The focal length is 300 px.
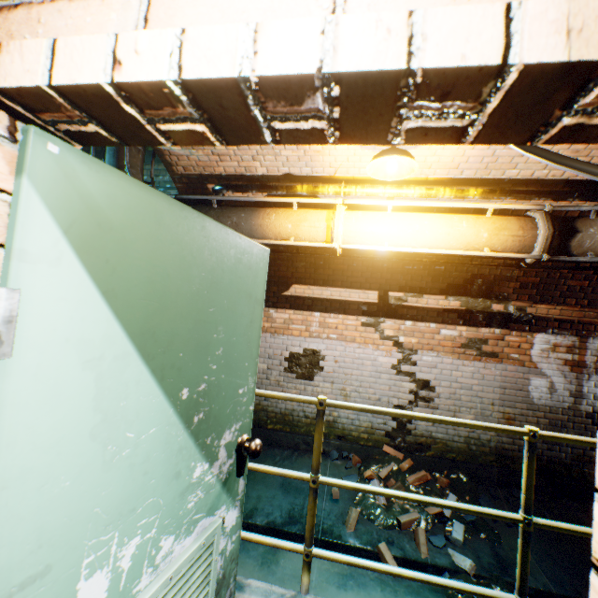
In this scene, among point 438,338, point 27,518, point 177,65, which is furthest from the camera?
point 438,338

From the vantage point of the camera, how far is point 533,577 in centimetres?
329

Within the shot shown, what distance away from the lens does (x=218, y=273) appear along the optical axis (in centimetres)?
119

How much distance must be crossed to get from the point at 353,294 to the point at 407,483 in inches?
116

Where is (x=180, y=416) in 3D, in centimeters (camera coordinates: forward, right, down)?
(105, -42, 41)

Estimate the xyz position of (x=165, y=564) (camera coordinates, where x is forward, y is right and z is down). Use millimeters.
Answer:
(1040, -463, 925)

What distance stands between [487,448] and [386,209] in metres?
4.00

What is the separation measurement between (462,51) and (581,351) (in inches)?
230

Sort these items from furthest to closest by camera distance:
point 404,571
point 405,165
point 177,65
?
1. point 405,165
2. point 404,571
3. point 177,65

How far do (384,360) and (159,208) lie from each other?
4632 mm

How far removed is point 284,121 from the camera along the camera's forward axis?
1.69 ft

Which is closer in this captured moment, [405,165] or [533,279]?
[405,165]

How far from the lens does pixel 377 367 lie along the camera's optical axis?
4.99 m

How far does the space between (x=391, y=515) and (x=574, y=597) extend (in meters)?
1.87

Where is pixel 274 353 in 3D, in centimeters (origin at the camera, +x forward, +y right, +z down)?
(530, -44, 97)

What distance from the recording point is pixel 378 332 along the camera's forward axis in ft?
16.3

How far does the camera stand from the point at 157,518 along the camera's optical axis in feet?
3.24

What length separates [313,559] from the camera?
3.42 metres

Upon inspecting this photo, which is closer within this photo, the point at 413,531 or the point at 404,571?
the point at 404,571

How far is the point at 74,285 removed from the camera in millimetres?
691

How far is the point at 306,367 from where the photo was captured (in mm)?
5152

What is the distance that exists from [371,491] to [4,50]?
2348 mm

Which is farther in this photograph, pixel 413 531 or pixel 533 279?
pixel 533 279
